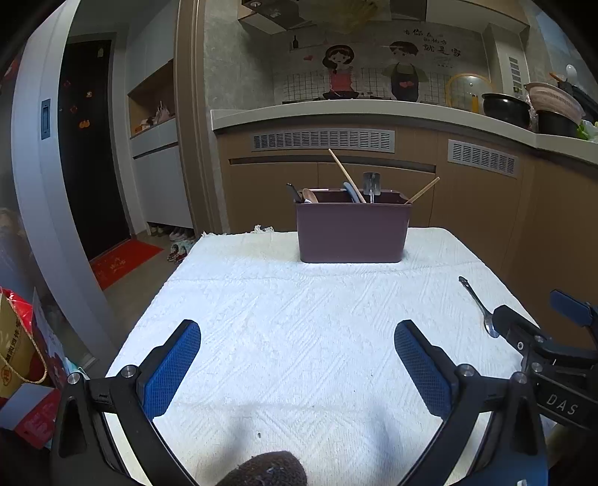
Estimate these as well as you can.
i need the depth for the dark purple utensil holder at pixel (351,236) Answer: 359 millimetres
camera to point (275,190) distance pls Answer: 988 millimetres
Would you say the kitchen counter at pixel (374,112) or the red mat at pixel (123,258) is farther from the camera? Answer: the red mat
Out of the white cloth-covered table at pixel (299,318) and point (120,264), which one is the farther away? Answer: point (120,264)
